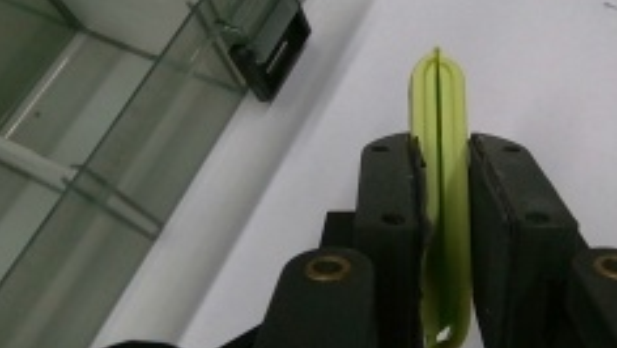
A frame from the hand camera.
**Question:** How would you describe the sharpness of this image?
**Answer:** Somewhat soft and grainy

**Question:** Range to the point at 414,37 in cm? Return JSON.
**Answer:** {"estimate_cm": 17.3}

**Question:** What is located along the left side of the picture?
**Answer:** It is a transparent structure resembling a container with internal dividers.

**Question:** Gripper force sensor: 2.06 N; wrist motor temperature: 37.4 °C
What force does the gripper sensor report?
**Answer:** The gripper force sensor reports 2.06 N.

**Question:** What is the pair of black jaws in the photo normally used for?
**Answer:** They are normally used for gripping and holding objects.

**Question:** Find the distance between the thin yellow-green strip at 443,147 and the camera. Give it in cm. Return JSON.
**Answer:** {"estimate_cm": 9.5}

